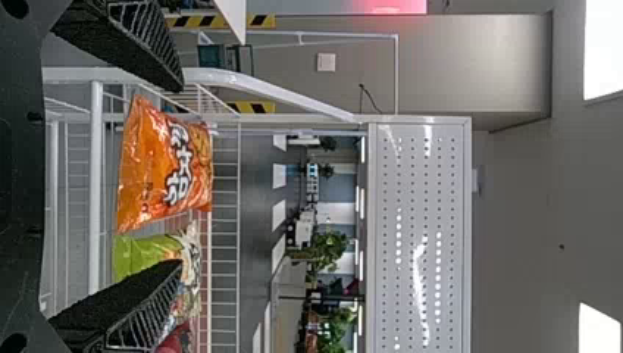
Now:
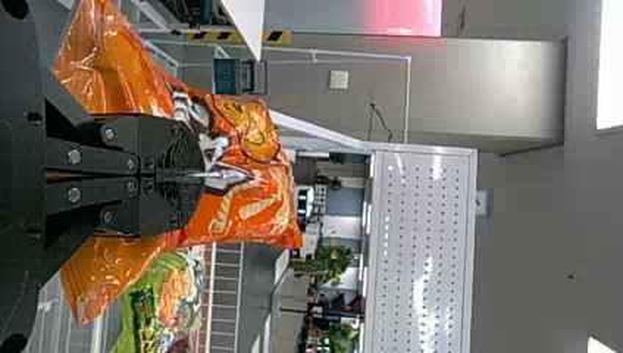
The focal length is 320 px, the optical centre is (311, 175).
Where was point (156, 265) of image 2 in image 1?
[150, 247]
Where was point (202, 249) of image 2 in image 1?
[197, 233]
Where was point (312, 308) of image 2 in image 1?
[310, 294]
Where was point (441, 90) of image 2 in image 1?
[429, 68]
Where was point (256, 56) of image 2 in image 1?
[240, 40]
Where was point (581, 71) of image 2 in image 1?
[567, 43]
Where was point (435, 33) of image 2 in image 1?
[422, 10]
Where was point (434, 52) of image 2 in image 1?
[422, 31]
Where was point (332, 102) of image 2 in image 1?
[321, 85]
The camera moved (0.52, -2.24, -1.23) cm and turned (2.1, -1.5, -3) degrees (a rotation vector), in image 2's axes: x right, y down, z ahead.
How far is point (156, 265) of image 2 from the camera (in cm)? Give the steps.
Same point in image 1: (150, 247)
Lens distortion: small
With the camera's turn undone = (150, 247) rotated by (-2.1, 1.5, 3) degrees = (155, 250)
Disparity in y = 250 − 265 = -15 px
Pixels from centre = 250 − 175 = 75 px
Depth = (focal length × move down − pixels from centre × move ahead) / disparity = (320 × (-2.24) − 75 × (-1.23)) / (-15) = (-716.8 − (-92.25)) / (-15) = -624.55 / (-15) = 41.6 cm
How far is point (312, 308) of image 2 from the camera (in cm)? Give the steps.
Same point in image 1: (310, 294)
Lens distortion: small
With the camera's turn undone = (310, 294) rotated by (-2.1, 1.5, 3) degrees = (312, 308)
Disparity in x = 312 − 312 = 0 px, too small to triangulate
Estimated depth ≈ 700.6 cm
